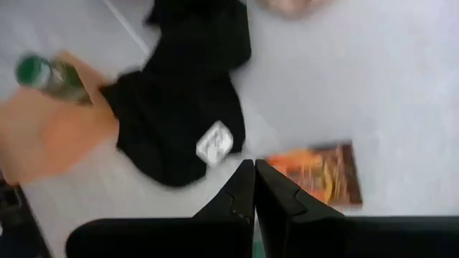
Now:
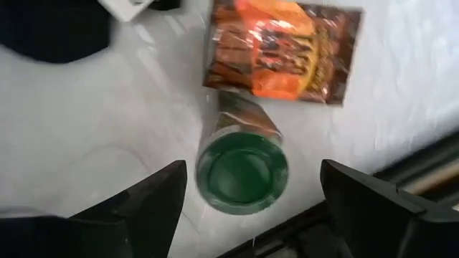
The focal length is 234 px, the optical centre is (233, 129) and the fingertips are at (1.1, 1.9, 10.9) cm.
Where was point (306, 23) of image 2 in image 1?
[316, 158]
